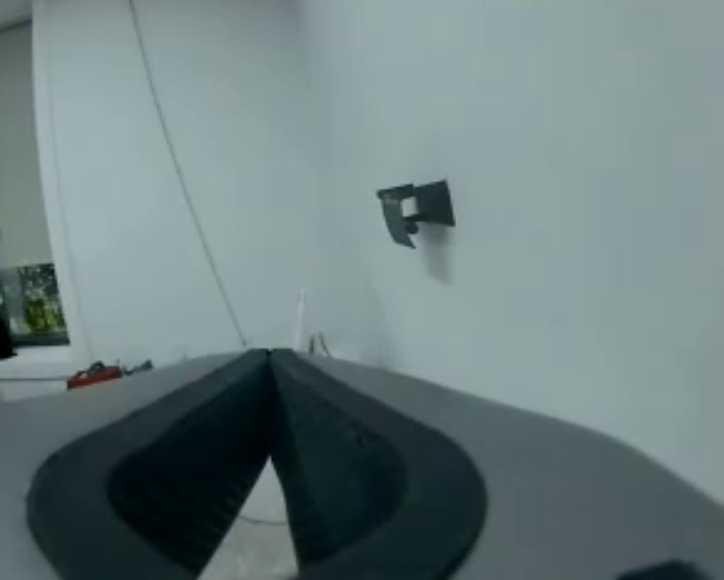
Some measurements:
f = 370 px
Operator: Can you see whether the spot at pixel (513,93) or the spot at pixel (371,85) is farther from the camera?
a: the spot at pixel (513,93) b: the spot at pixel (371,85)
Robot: b
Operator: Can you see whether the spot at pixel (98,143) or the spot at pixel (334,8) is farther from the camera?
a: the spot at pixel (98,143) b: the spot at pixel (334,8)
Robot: a
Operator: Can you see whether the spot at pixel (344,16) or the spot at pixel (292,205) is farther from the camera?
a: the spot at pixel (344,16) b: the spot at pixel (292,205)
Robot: b
